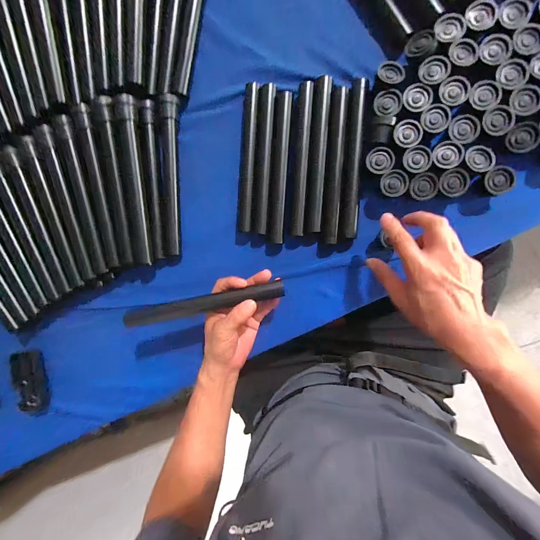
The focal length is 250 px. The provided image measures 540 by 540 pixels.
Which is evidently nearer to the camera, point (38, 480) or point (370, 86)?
point (370, 86)

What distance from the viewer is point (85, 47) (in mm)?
389

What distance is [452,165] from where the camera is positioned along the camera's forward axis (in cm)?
32.2

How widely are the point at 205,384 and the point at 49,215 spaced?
368 mm

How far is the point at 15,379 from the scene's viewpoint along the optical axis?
455mm

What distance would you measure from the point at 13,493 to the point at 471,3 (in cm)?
169.9

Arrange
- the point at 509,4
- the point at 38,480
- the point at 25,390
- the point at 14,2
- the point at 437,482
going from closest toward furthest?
the point at 437,482 → the point at 509,4 → the point at 14,2 → the point at 25,390 → the point at 38,480

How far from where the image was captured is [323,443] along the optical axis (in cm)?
26.8

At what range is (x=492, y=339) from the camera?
261 mm

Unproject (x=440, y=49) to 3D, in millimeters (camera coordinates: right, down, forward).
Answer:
(213, -276, 316)

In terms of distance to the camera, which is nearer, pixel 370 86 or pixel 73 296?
pixel 370 86

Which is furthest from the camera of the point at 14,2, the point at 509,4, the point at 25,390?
the point at 25,390

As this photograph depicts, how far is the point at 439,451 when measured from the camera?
0.749 feet

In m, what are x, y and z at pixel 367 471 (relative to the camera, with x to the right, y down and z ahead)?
(0.088, 0.181, 0.227)

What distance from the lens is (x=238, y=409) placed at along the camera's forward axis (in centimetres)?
51.2

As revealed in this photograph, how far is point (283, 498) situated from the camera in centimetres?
21.9

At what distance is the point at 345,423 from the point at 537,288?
1.112m

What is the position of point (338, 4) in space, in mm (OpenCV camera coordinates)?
(100, -387, 368)

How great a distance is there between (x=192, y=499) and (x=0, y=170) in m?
0.569

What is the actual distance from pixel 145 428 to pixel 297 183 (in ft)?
4.549

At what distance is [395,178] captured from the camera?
0.337 metres

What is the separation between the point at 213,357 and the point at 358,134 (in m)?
0.372
